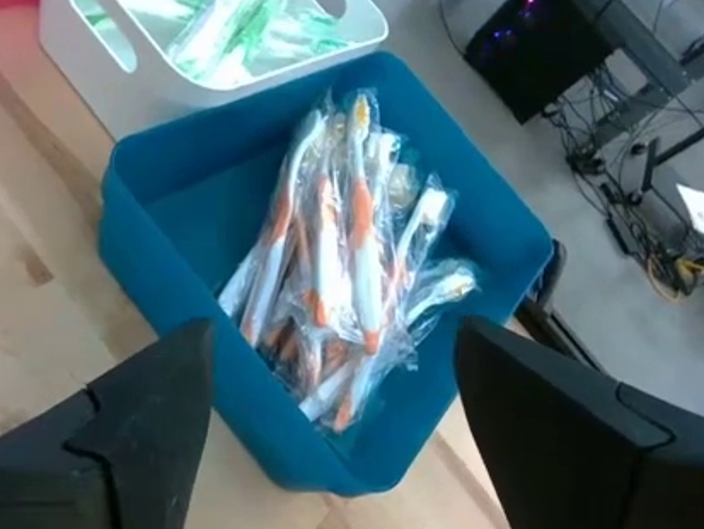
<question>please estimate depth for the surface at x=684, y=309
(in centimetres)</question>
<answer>The camera is 263 centimetres from the surface at x=684, y=309.</answer>
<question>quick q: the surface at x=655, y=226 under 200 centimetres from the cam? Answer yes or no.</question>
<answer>no</answer>
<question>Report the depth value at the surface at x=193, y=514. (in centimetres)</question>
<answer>Somewhere near 24 centimetres.</answer>
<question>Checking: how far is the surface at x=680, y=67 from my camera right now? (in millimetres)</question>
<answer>About 2471 millimetres from the camera.</answer>
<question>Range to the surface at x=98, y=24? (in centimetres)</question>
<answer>Depth: 28 centimetres.</answer>
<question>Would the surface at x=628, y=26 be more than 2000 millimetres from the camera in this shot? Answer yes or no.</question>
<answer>yes</answer>
